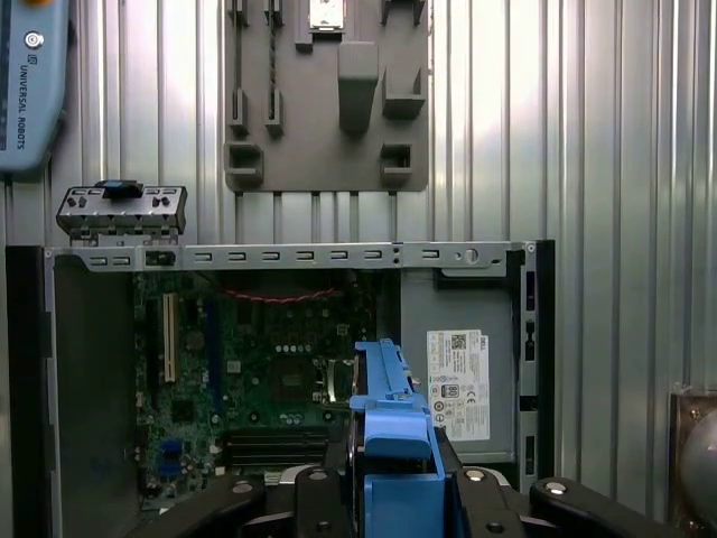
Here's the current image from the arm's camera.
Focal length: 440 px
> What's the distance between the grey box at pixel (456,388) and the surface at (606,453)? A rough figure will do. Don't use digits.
Twenty-eight centimetres
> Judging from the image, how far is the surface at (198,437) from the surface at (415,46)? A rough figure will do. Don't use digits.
Forty-five centimetres
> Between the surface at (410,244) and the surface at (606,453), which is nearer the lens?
The surface at (410,244)
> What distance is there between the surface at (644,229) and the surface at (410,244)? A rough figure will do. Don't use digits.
Thirty-three centimetres
